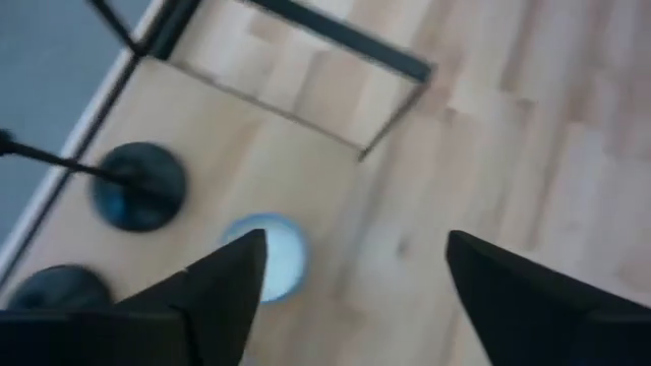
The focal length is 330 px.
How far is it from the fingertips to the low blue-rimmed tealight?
It's 122 millimeters.
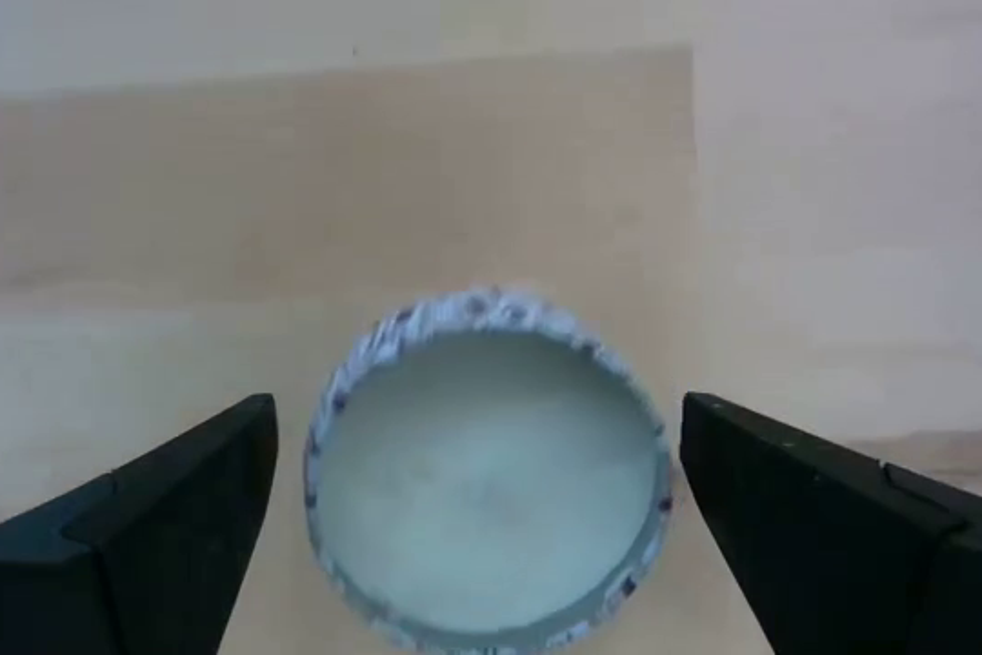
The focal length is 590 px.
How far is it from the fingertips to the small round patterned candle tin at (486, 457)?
It's 15 millimeters.
